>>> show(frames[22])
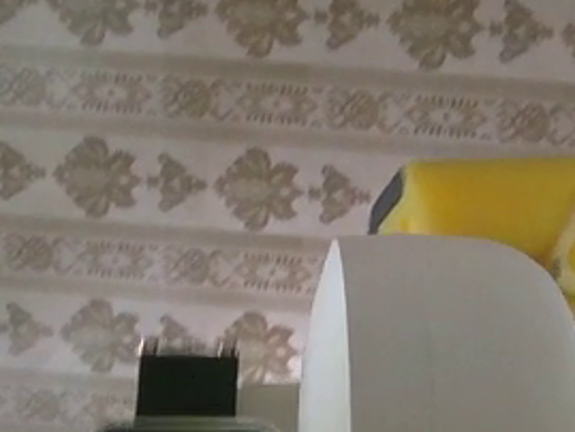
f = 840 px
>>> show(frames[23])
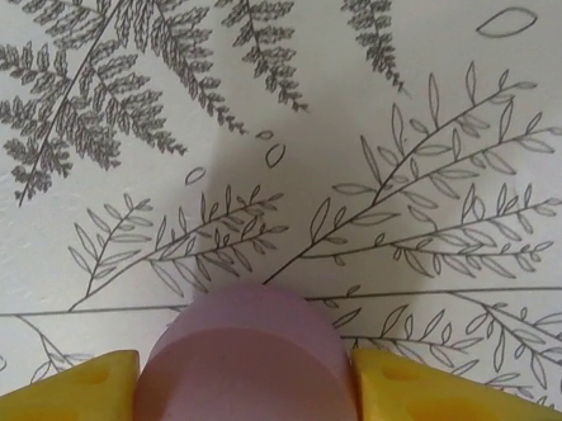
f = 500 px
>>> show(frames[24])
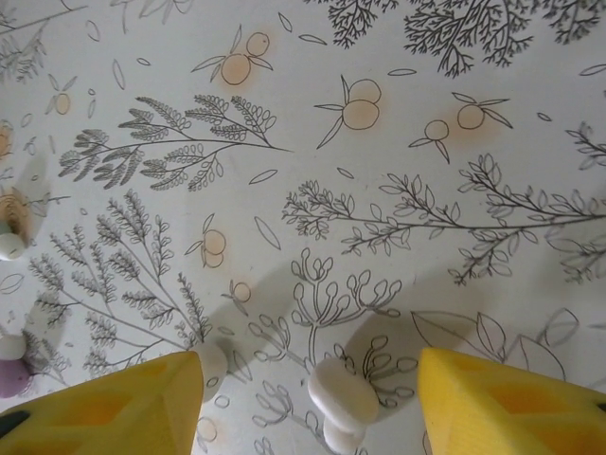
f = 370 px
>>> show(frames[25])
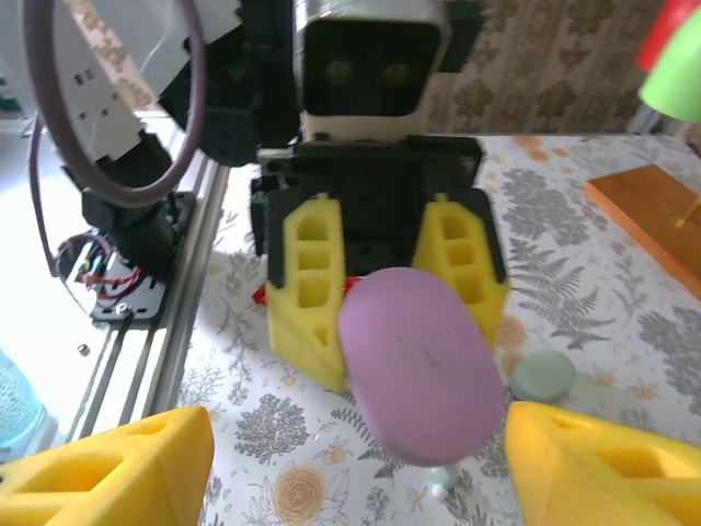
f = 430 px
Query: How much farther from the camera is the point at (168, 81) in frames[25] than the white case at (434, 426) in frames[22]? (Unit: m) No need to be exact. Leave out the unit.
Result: 0.18
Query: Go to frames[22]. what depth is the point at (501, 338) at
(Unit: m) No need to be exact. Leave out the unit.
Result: 0.08
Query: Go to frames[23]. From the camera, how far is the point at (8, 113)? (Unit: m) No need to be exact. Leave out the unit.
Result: 0.10
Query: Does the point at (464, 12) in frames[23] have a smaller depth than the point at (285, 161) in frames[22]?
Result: yes
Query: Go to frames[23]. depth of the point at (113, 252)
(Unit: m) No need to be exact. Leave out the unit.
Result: 0.11
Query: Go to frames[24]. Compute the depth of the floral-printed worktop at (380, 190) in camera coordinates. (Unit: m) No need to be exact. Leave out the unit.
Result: 0.11
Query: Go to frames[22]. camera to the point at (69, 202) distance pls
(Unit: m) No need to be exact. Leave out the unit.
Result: 0.74
